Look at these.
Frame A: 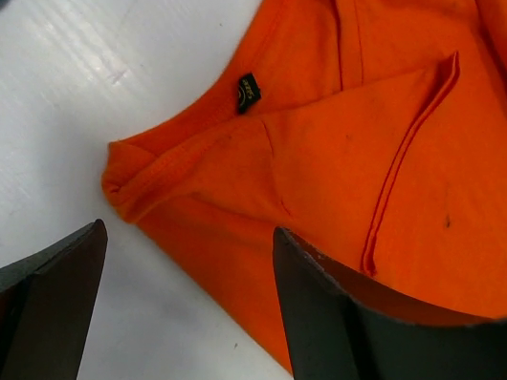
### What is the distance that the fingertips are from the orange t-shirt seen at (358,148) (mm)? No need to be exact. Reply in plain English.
approx 150mm

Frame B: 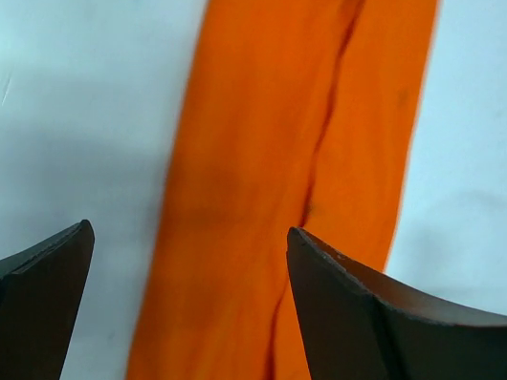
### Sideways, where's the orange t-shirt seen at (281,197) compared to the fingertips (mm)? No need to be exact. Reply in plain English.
I'd say 59mm to the right.

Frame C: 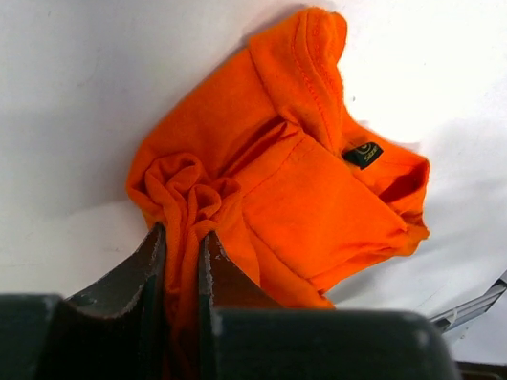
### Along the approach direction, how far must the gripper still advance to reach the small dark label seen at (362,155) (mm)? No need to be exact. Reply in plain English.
Roughly 59mm ahead of the tips.

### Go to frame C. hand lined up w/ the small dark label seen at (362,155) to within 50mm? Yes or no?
no

